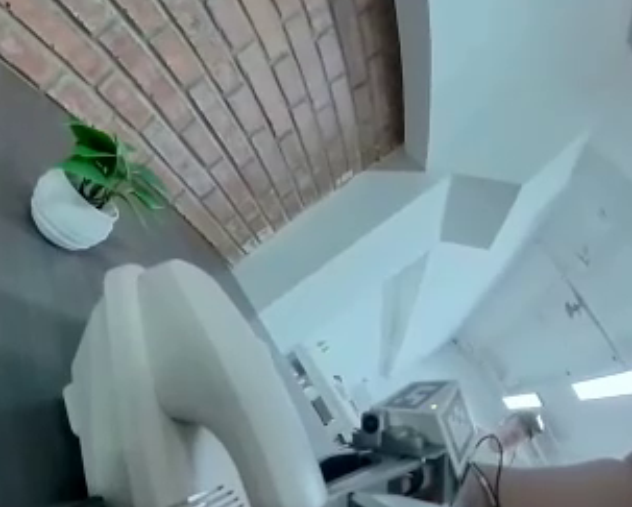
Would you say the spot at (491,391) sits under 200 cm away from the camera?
no
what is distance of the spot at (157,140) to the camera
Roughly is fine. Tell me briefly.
Approximately 59 cm.
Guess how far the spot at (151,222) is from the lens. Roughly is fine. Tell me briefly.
Looks like 45 cm.
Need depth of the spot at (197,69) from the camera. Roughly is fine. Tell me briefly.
Maybe 56 cm.
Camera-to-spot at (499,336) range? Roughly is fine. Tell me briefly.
I'd estimate 445 cm.
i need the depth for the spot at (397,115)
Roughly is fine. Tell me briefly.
Maybe 99 cm.
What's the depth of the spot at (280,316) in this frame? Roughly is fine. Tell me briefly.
Somewhere near 102 cm.
